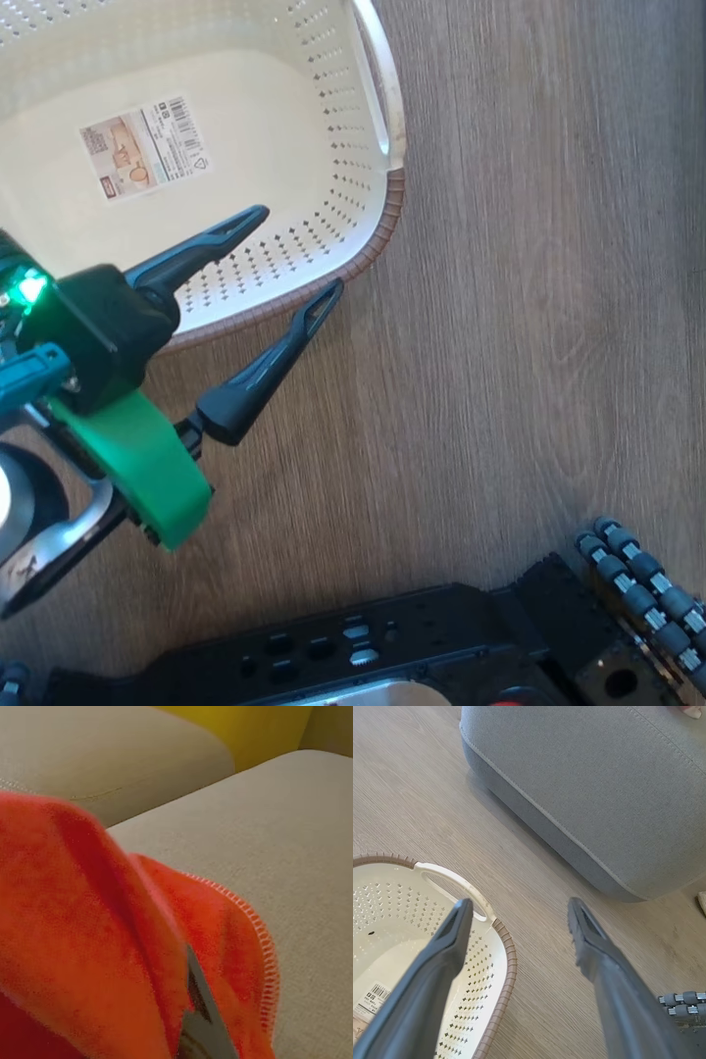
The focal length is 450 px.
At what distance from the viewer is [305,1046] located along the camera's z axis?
223 millimetres

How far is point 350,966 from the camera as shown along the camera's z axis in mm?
275

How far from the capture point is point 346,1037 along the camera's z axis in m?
0.232

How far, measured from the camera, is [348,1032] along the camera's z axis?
0.772 feet
